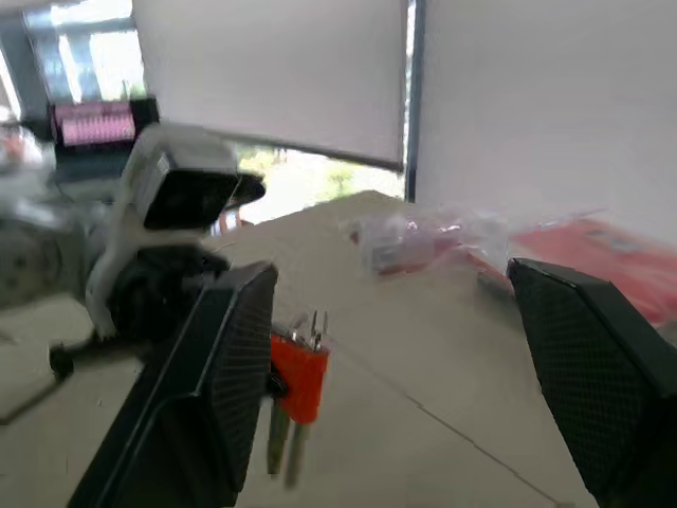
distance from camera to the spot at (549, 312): 8.3cm.
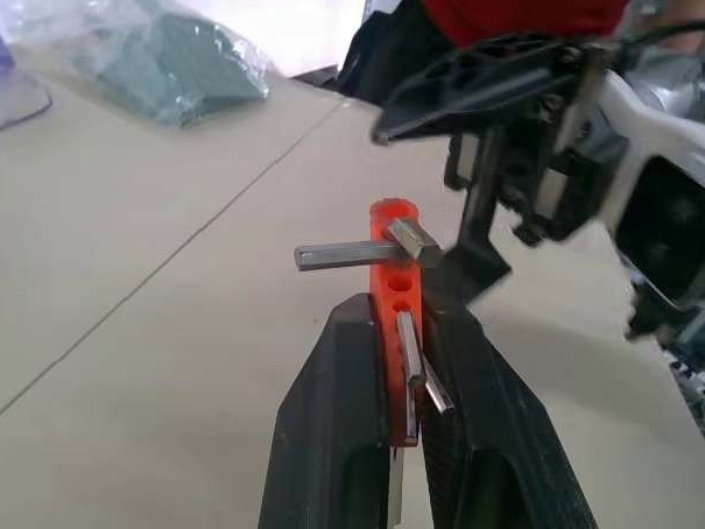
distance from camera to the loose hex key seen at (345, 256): 8.3cm.
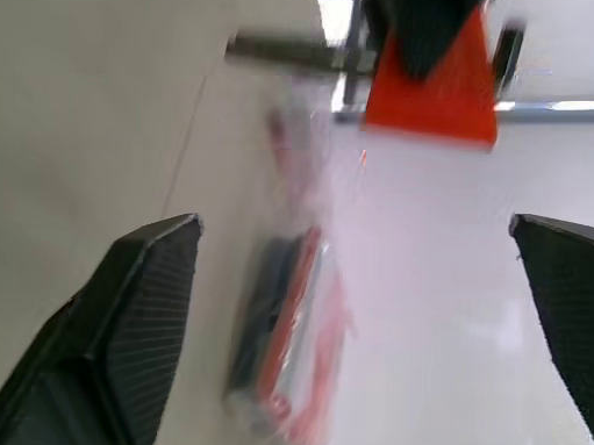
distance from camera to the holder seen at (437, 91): 12.3cm.
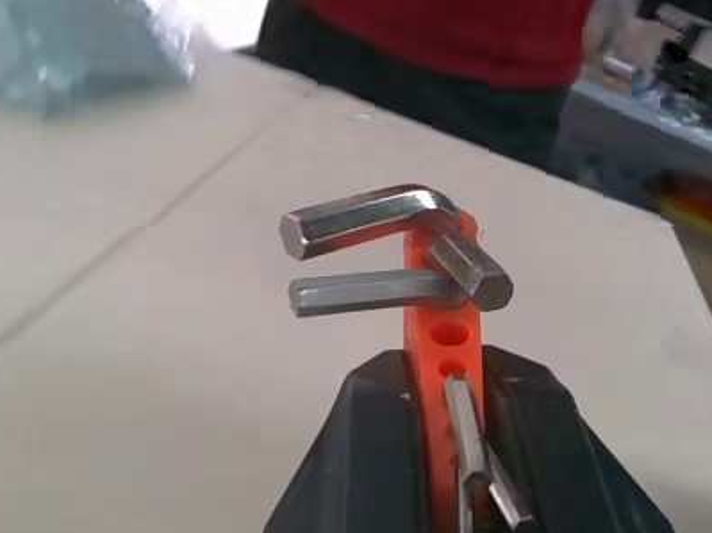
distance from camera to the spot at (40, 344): 28.8cm.
